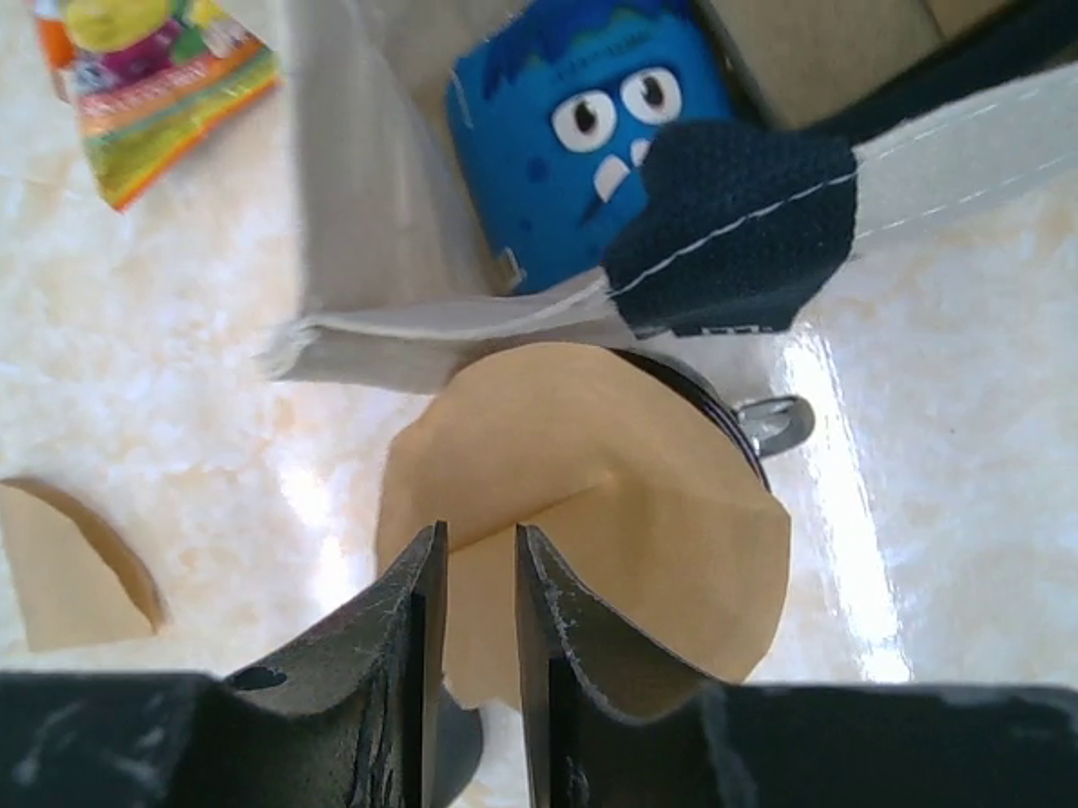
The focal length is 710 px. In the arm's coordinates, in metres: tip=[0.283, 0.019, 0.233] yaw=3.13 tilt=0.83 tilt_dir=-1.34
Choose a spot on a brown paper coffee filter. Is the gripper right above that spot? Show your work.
Brown paper coffee filter: at (557, 439)
Where the gripper would land: (527, 501)
Gap right in the image ≈ 0.008 m
Gap up in the image ≈ 0.018 m
Image right, in the arm's axes = (cos(yaw), sin(yaw)) = (cos(3.13), sin(3.13)) = (-1.000, 0.012)
Image up, in the arm's axes = (-sin(yaw), cos(yaw)) = (-0.012, -1.000)
Move = gap right × image right + gap up × image up = 0.008 × (-1.000, 0.012) + 0.018 × (-0.012, -1.000) = (-0.008, -0.018) m
Goal = tip + move = (0.283, 0.019) + (-0.008, -0.018) = (0.275, 0.001) m
Distance to move = √((-0.008)² + (-0.018)²) = 0.01970 m
Lined up (within 0.02 m)? 0.01970 < 0.02, so yes
